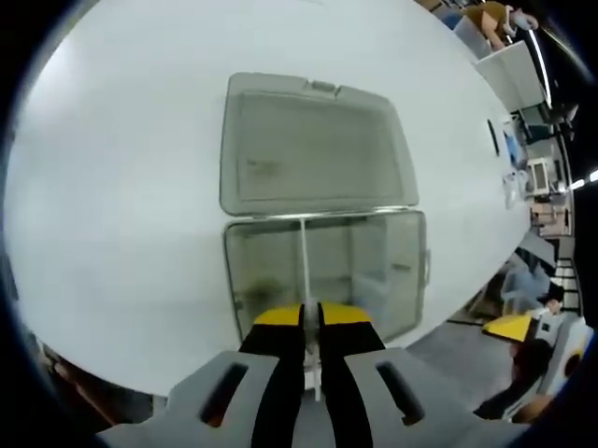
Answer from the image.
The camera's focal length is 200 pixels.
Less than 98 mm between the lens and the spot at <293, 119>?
Nope

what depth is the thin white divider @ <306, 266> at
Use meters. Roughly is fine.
0.17 m, roughly.

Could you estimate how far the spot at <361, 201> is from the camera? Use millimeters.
That's 165 mm.

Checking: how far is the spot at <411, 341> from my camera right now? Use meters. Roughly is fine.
Estimated at 0.22 m.

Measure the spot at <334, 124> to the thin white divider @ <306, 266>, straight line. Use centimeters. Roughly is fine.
About 13 cm.

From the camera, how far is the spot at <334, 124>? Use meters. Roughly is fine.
About 0.16 m.

